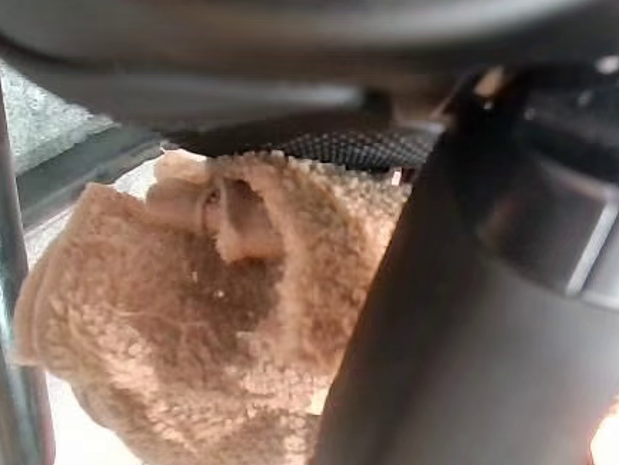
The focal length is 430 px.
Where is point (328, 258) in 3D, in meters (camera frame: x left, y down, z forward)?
(-0.004, 0.005, 0.082)

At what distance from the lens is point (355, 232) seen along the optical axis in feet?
0.267

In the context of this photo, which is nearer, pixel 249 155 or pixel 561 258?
pixel 561 258

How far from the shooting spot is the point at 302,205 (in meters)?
0.082

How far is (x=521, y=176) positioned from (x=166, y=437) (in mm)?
94

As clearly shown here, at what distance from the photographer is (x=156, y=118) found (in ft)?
0.216

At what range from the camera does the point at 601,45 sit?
0.050 metres

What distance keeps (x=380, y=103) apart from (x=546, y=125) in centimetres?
2.1

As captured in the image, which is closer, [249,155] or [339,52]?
[339,52]

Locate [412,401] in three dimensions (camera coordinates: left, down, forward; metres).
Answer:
(-0.015, 0.024, 0.060)

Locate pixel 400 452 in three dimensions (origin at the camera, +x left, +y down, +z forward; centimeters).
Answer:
(-1.4, 3.3, 6.1)

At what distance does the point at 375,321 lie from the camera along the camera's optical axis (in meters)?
0.067

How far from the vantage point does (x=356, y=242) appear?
3.20 inches

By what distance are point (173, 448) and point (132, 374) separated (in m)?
0.022

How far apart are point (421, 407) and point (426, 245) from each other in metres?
0.023

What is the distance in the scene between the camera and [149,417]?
0.098m

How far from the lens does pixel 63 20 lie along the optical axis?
54 millimetres

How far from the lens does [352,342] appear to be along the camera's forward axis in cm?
7.3
